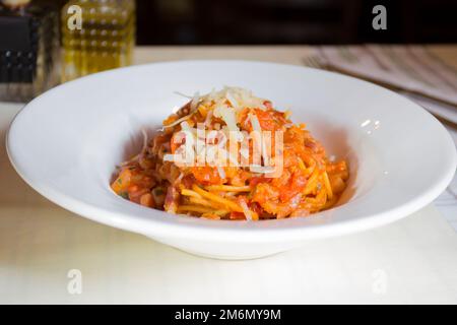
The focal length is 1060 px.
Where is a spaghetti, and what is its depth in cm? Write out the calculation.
Pixel: (233, 179)
Edges: (123, 163), (346, 167)
Apparent size = √((346 - 123)² + (167 - 163)²) = 223 px
True size ≈ 13.5 cm
Depth = focal length · true size / apparent size = 1060 · 13.5 / 223 = 64.2 cm
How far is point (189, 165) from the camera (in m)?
0.622
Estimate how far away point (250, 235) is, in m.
0.532
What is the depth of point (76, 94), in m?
0.701
